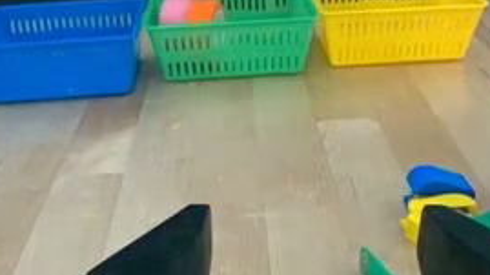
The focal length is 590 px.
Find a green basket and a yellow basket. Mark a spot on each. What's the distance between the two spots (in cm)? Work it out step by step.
Green basket: pixel (250, 46), depth ≈ 50.7 cm
Yellow basket: pixel (401, 19), depth ≈ 51.7 cm
Offset across the image ≈ 13.5 cm
Depth offset = 51.7 − 50.7 = 1.0 cm
Total distance = √(offset across the image² + depth offset²) = √(13.5² + 1.0²) = 13.5 cm
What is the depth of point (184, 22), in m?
0.523
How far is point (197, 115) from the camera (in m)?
0.476
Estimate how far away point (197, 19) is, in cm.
53.0
